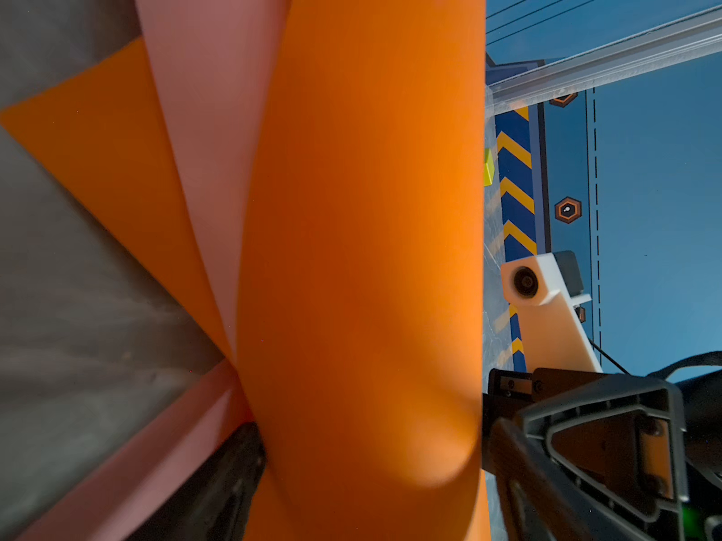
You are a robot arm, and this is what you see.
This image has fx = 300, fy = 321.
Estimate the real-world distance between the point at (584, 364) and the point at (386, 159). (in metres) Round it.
0.20 metres
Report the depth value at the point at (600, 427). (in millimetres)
140 millimetres
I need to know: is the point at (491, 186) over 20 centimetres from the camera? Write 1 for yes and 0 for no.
1
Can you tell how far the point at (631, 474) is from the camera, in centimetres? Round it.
13 centimetres
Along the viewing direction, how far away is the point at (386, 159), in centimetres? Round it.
7 centimetres
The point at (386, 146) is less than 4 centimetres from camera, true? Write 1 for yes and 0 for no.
0
